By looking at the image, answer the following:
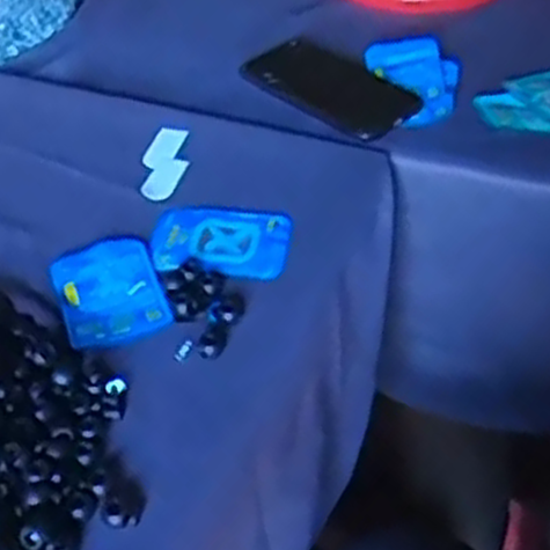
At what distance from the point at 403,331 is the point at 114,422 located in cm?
36.0

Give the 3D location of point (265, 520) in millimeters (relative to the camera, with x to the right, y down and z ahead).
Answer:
(-6, 153, 575)

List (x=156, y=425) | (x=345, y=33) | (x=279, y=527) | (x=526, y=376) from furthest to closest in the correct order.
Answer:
(x=345, y=33), (x=526, y=376), (x=279, y=527), (x=156, y=425)

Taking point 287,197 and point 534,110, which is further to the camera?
point 534,110

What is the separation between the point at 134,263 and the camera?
0.622 metres

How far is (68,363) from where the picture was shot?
0.547 metres

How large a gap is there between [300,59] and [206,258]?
263 millimetres

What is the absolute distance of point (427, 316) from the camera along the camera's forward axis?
79.5cm

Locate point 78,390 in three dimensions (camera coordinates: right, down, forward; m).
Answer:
(-0.114, 0.067, 0.533)

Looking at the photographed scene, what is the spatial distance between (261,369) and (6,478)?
0.174 m

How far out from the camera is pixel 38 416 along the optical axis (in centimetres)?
51.1

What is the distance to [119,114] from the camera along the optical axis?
75.9 cm

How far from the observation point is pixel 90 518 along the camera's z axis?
1.575ft

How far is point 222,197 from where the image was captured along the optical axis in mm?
677

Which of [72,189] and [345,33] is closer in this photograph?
[72,189]

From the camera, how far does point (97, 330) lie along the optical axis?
1.887 feet

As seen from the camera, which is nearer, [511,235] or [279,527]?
[279,527]

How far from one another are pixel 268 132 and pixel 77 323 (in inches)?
9.14

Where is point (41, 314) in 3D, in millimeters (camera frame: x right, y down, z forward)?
(-150, 25, 587)

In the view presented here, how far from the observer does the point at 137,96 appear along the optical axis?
0.777m

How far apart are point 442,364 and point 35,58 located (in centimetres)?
47.9

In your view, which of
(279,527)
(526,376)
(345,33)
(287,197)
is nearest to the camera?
(279,527)

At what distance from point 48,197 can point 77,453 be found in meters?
0.251
